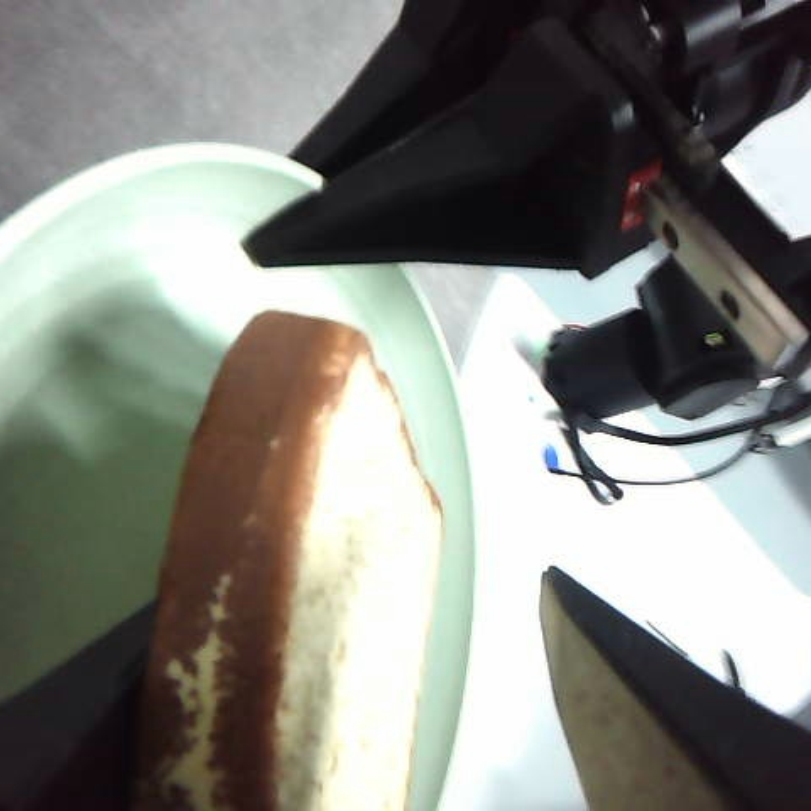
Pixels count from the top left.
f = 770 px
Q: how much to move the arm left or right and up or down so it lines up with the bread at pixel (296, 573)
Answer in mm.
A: 10 mm to the left and 24 mm up, then it's aligned.
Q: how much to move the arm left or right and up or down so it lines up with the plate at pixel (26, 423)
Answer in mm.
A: 64 mm to the left and 19 mm up, then it's aligned.
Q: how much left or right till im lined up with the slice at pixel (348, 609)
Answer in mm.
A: Roughly 5 mm to the left.
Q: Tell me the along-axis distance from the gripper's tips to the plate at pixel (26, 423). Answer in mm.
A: 24 mm or so.
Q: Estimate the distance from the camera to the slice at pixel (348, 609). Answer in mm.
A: Somewhere near 98 mm.
